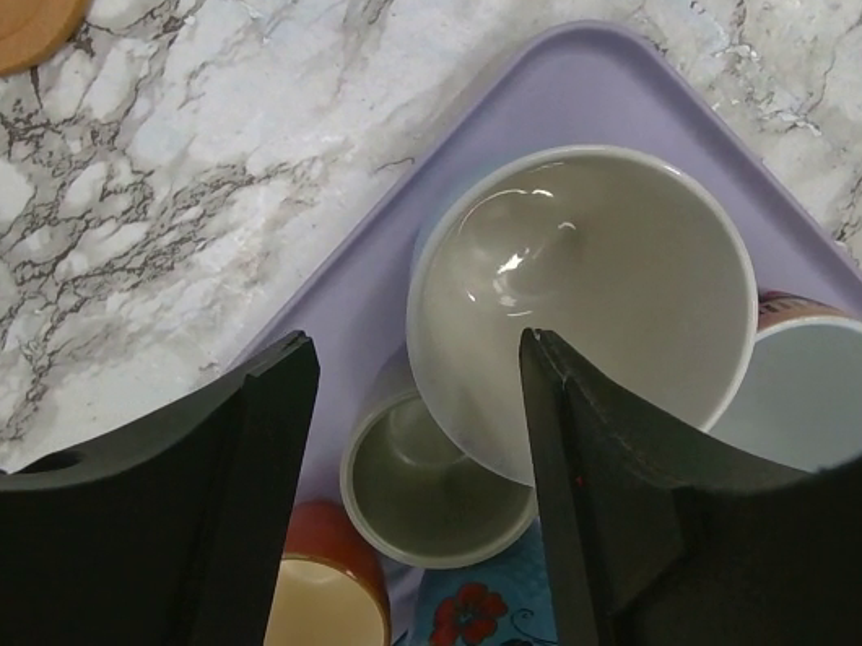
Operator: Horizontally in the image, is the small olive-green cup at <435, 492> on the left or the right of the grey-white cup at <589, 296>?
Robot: Left
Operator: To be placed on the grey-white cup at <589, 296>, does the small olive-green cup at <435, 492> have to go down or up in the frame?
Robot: Up
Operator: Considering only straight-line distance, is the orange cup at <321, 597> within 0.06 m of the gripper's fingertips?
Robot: No
